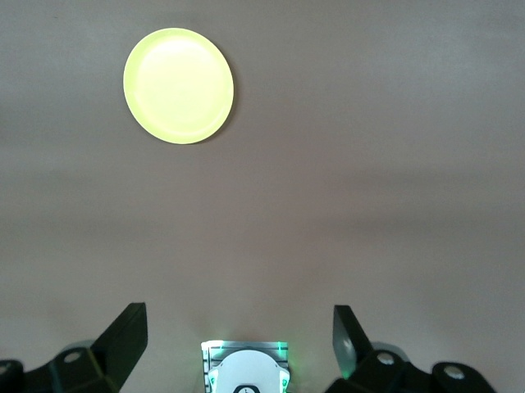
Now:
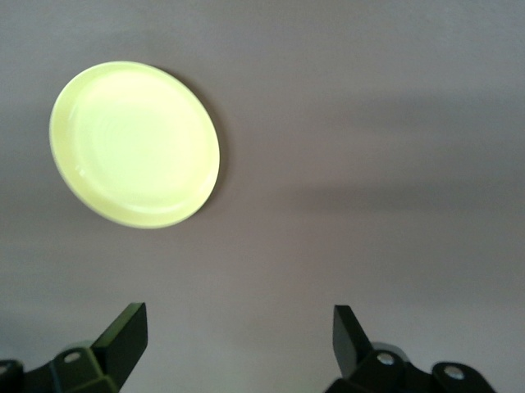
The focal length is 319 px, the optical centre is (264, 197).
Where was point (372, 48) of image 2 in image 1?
[329, 27]
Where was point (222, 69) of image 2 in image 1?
[236, 38]
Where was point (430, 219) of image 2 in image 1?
[373, 145]
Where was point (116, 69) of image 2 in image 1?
[169, 35]
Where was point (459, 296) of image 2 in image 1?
[399, 208]
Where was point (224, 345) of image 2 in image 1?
[227, 251]
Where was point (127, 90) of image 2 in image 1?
[175, 49]
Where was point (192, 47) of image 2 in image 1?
[218, 24]
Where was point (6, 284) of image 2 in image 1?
[68, 197]
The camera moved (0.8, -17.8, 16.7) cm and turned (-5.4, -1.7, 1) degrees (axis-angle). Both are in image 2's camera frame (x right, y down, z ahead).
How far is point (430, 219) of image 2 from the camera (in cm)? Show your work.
Same point in image 1: (373, 145)
Lens distortion: small
With the camera's turn undone = (373, 145) rotated by (5.4, 1.7, -1) degrees = (385, 111)
Disparity in y = 111 − 219 = -108 px
Pixels from centre = 111 − 197 = -86 px
Depth = (focal length × move down − pixels from centre × move ahead) / disparity = (319 × (-17.8) − (-86) × 16.7) / (-108) = (-5678.2 − (-1436.2)) / (-108) = -4242 / (-108) = 39.3 cm
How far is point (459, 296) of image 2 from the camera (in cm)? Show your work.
Same point in image 1: (399, 208)
Lens distortion: small
With the camera's turn undone = (399, 208) rotated by (5.4, 1.7, -1) degrees = (410, 175)
Disparity in y = 175 − 296 = -121 px
Pixels from centre = 175 − 197 = -22 px
Depth = (focal length × move down − pixels from centre × move ahead) / disparity = (319 × (-17.8) − (-22) × 16.7) / (-121) = (-5678.2 − (-367.4)) / (-121) = -5310.8 / (-121) = 43.9 cm
